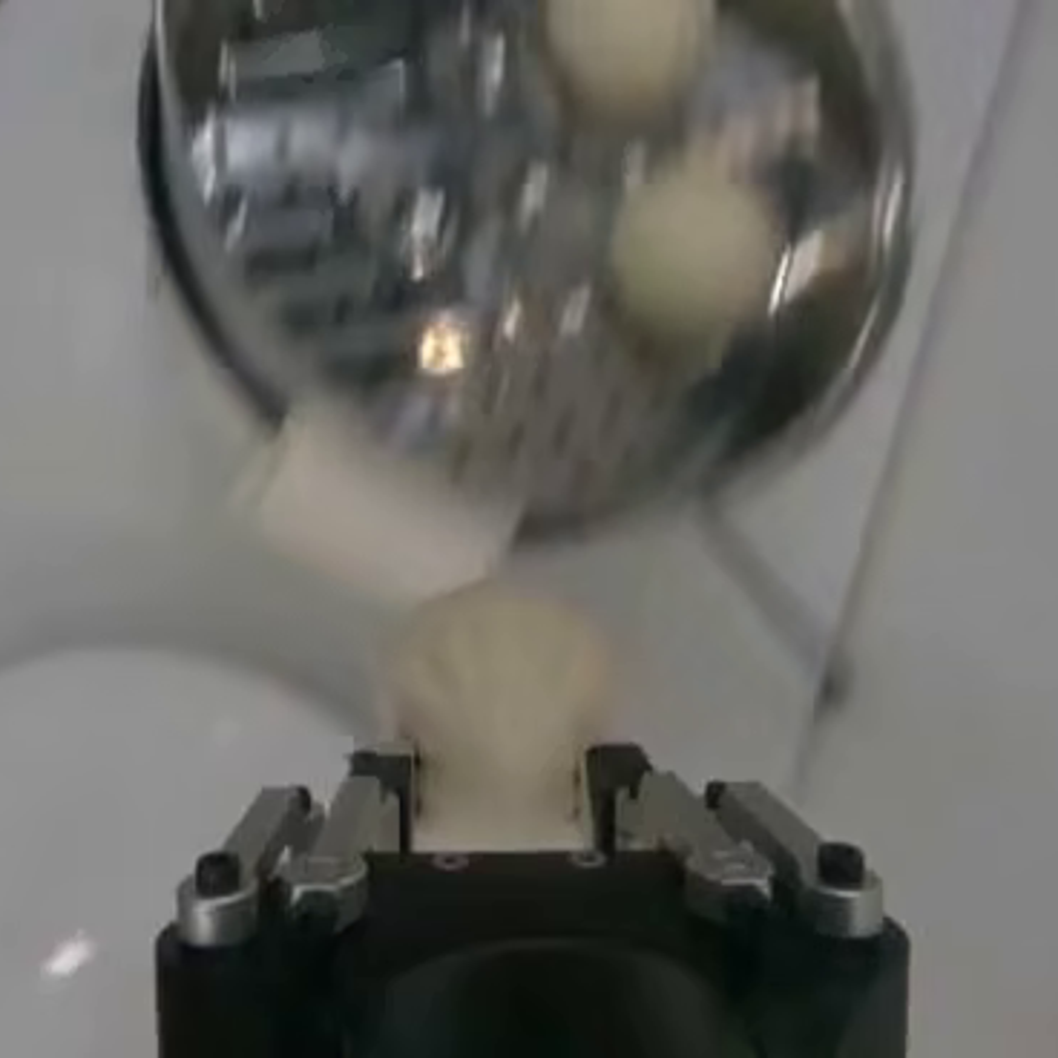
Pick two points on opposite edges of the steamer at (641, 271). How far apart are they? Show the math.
True span: about 28.2 cm
Edges: (171, 271), (904, 271)
Span in pixels = 904 - 171 = 733 px
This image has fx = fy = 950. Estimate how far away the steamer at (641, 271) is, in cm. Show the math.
Depth = focal length * true span / span in pixels = 950 * 28.2 / 733 = 36.5 cm
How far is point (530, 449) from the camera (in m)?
0.393
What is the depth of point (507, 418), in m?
0.390
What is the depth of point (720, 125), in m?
0.422
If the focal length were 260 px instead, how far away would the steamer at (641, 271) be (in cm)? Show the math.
Depth = focal length * true span / span in pixels = 260 * 28.2 / 733 = 10.0 cm
